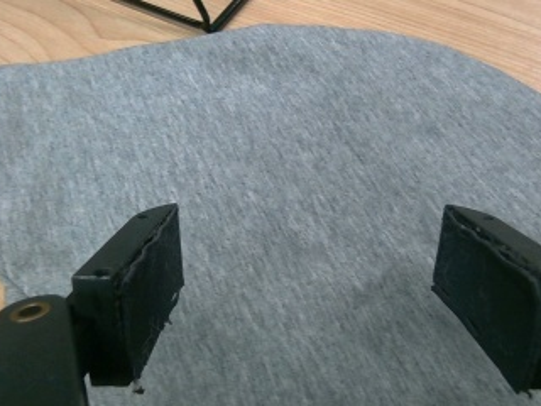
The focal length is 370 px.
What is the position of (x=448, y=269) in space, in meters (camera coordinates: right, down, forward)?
(0.043, 0.016, 0.087)

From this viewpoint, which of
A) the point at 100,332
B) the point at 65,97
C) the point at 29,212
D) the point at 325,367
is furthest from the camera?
the point at 65,97

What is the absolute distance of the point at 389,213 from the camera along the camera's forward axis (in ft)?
0.411

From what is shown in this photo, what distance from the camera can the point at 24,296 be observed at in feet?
0.384

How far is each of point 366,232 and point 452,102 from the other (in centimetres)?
6.7

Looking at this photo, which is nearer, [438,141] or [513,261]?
[513,261]

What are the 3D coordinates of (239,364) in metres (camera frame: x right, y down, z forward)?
(-0.009, 0.047, 0.107)

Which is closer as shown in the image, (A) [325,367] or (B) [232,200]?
(A) [325,367]

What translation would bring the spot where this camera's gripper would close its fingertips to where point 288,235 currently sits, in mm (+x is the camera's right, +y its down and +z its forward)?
(-5, 5, 12)

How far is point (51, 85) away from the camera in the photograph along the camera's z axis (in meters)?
0.152

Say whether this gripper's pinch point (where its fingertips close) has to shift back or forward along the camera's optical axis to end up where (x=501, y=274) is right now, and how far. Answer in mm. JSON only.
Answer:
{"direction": "back", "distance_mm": 42}

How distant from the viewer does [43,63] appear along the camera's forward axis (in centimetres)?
15.8

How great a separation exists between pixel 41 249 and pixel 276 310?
81mm

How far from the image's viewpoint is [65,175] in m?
0.136

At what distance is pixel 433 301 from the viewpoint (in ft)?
0.367

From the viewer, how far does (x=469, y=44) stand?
0.538ft

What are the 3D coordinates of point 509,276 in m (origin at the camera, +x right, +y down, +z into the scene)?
(0.045, 0.014, 0.068)

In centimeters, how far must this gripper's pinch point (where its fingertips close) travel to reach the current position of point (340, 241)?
1.7

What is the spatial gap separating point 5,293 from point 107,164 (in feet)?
0.176

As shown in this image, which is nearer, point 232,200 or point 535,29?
point 232,200

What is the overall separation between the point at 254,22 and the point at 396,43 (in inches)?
2.64

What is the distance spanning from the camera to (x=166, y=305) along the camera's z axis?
8.4cm

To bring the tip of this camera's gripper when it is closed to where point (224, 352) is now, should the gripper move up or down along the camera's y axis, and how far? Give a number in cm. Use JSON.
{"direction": "down", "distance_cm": 3.8}

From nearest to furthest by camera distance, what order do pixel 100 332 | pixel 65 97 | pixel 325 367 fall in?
pixel 100 332 → pixel 325 367 → pixel 65 97

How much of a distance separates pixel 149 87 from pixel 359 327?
0.406 ft

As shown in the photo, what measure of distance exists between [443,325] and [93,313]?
96mm

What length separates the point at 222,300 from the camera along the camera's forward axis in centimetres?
11.6
